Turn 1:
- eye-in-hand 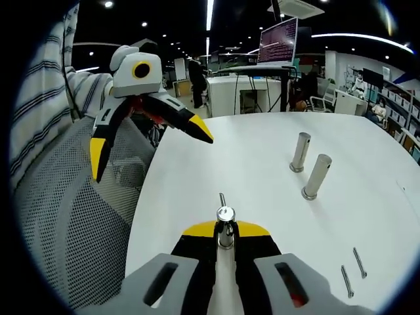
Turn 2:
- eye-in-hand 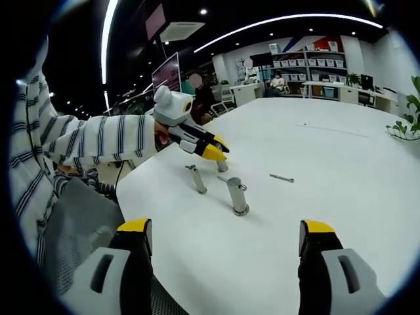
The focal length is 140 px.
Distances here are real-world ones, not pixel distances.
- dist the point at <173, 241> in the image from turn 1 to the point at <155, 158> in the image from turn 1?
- 19.2 cm
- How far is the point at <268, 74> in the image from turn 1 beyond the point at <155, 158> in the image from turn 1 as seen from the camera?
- 18.3 cm
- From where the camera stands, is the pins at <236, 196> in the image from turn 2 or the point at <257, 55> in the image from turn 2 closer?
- The pins at <236, 196> in the image from turn 2
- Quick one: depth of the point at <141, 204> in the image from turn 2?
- 28.6 cm
